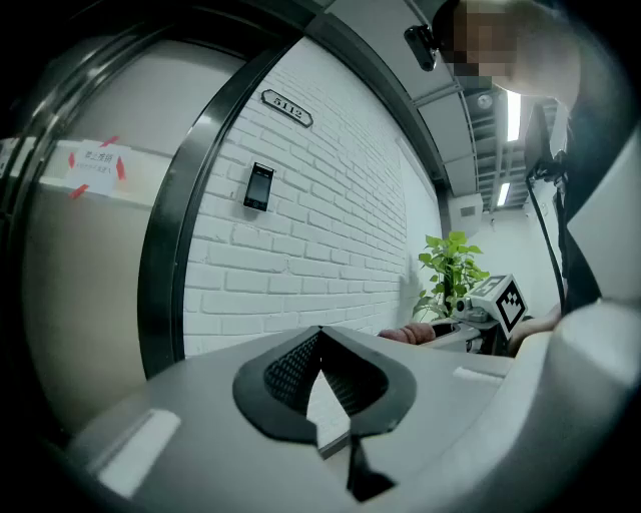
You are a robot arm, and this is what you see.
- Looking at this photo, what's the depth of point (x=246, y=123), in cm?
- Approximately 40.4 centimetres.
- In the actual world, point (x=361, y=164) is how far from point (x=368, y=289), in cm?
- Approximately 74.6 centimetres.
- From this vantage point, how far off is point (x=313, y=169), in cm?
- Approximately 59.5 centimetres.
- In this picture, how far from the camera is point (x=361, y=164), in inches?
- Approximately 33.0 inches.
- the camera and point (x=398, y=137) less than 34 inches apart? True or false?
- False.
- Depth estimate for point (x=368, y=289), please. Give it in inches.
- Approximately 31.2 inches.
